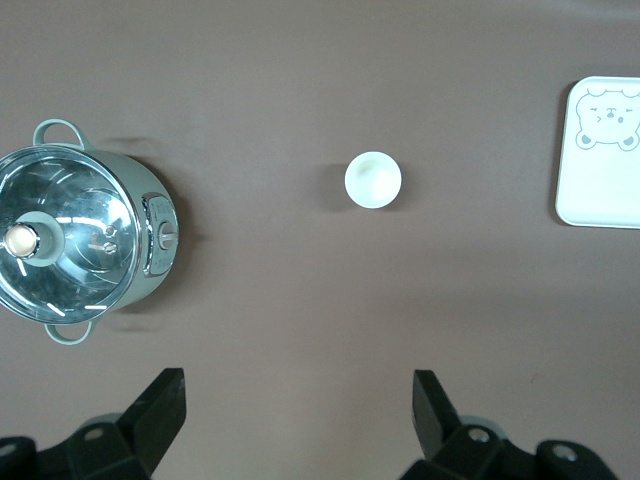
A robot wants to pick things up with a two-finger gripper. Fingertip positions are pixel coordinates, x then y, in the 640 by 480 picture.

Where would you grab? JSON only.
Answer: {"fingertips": [[353, 157], [389, 205]]}

